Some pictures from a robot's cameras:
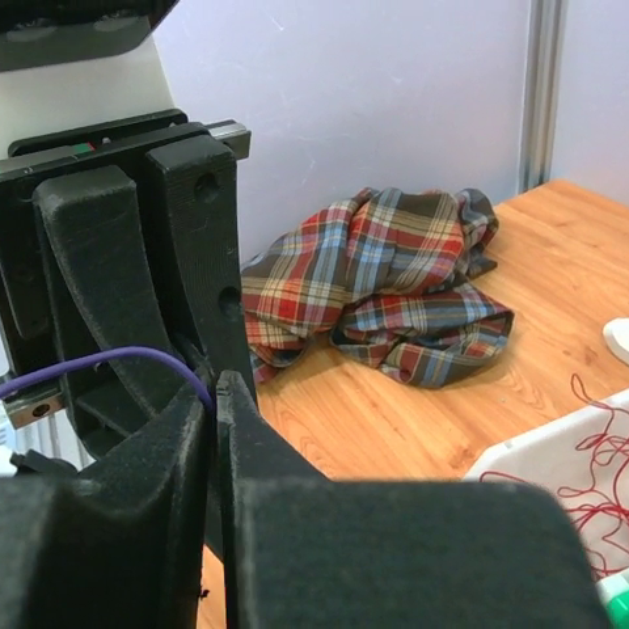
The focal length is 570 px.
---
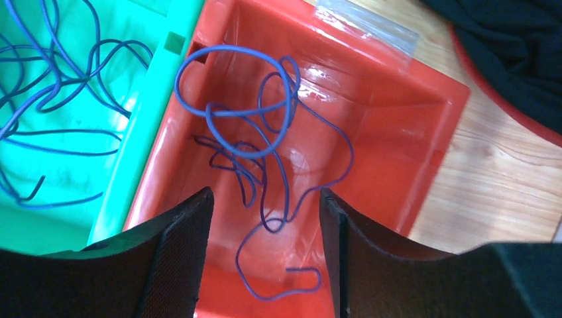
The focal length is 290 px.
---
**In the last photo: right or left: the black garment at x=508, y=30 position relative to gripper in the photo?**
right

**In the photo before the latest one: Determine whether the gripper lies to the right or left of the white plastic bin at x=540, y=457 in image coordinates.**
left

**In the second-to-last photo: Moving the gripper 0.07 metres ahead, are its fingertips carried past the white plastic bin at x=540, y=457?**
no

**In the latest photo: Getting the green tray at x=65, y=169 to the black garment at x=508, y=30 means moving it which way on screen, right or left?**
right

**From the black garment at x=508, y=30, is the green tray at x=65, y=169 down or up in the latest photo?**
down

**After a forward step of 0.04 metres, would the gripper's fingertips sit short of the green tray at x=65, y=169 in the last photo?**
no

